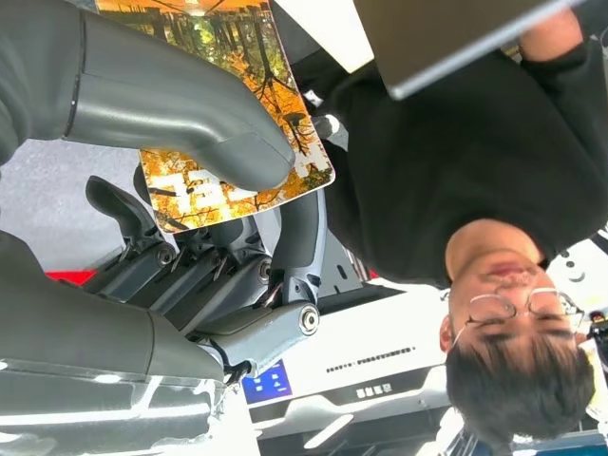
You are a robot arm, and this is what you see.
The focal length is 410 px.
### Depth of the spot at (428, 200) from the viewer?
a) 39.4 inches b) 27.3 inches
b)

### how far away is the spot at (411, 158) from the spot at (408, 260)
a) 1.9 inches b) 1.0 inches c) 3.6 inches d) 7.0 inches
d)

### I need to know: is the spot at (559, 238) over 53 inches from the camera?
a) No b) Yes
a)

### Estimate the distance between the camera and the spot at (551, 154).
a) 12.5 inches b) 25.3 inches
b)

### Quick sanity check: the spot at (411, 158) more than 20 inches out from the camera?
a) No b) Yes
b)

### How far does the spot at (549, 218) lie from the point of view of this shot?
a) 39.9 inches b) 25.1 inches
b)

